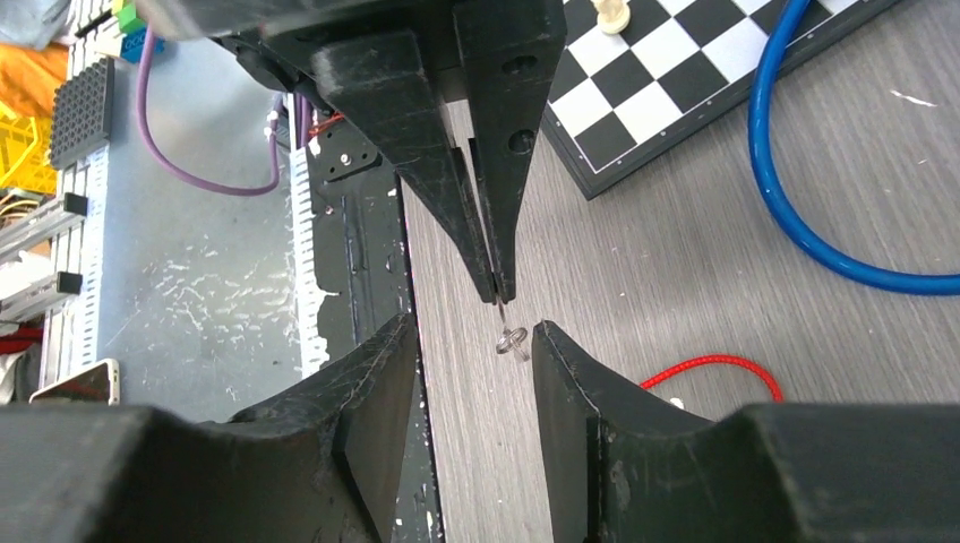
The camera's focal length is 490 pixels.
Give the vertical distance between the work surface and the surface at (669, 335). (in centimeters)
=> Its height is 0.0 cm.
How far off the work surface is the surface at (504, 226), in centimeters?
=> Its height is 21.7 cm.
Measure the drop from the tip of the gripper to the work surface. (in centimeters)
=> I'd estimate 22.6 cm.
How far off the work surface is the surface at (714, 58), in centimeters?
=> It's 2.1 cm up.
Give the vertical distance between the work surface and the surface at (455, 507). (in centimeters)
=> It's 0.0 cm up.
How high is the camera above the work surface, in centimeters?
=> The camera is at 36.2 cm.
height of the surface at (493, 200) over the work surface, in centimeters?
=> Its height is 22.9 cm.
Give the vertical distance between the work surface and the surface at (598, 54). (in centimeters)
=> It's 2.0 cm up.
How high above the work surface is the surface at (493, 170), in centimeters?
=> Its height is 23.9 cm.
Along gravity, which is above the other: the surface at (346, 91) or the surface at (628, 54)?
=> The surface at (346, 91) is higher.
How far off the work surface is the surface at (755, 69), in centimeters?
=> Its height is 2.1 cm.
